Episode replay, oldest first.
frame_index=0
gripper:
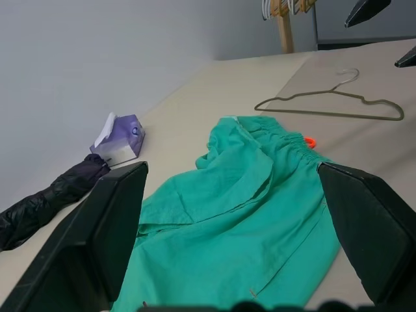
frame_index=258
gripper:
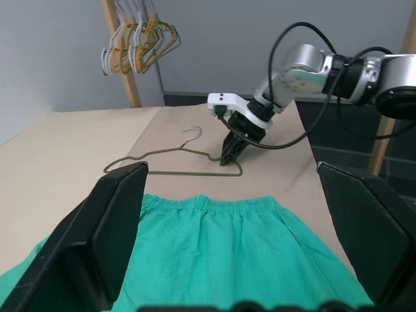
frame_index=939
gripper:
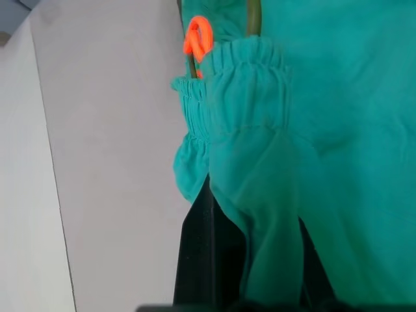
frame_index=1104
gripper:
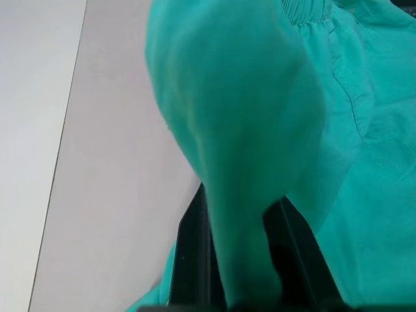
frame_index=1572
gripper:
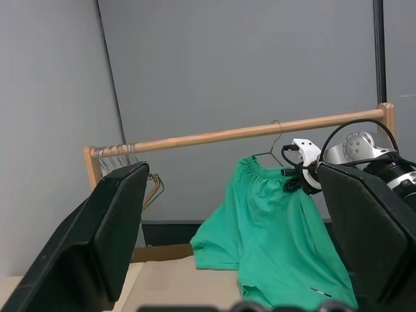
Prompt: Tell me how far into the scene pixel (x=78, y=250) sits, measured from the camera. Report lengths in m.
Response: 0.060

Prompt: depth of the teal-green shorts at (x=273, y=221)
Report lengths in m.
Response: 0.611

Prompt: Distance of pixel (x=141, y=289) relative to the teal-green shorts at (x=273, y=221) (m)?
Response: 0.346

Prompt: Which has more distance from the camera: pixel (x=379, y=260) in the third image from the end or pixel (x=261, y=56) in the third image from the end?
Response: pixel (x=379, y=260) in the third image from the end

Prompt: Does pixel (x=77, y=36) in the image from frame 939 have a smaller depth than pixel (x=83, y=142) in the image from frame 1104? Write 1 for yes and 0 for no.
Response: 0

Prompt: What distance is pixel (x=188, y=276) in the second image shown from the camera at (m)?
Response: 0.284

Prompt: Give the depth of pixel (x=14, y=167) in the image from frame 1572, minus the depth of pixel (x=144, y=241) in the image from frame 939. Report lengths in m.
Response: 0.529

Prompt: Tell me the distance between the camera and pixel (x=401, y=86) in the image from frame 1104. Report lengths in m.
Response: 0.160

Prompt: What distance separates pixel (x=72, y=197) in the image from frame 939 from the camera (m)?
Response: 0.282

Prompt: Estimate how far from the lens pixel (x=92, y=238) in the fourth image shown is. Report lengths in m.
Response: 0.217

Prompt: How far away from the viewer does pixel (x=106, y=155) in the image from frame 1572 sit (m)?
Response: 0.662

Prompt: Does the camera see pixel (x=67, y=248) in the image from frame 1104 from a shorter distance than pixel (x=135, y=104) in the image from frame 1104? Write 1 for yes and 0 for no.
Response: 1

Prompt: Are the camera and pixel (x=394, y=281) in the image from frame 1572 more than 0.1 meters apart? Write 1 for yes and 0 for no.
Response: 0

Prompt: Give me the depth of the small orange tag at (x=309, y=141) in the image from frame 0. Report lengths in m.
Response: 0.416

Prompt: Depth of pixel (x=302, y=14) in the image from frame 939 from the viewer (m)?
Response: 0.163

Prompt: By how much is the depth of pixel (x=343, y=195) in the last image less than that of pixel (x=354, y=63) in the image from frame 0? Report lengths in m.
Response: 0.505

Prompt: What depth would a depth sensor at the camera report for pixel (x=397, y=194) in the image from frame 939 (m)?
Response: 0.116

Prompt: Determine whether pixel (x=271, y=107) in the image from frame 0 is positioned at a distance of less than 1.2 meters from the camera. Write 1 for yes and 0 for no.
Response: 1

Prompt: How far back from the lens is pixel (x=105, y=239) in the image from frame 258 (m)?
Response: 0.064

